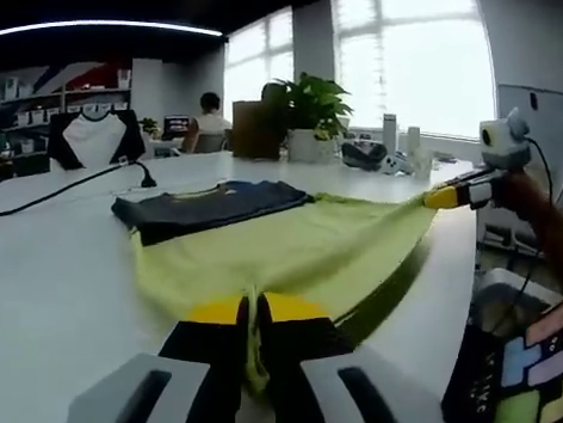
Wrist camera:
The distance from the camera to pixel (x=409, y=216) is 27.3 centimetres.
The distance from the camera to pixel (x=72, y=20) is 169.2 centimetres.
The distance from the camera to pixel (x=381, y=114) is 230.1 centimetres.
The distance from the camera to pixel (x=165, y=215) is 30.4 centimetres.
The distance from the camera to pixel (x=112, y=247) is 23.7 centimetres.
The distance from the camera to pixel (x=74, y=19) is 188.2 centimetres.
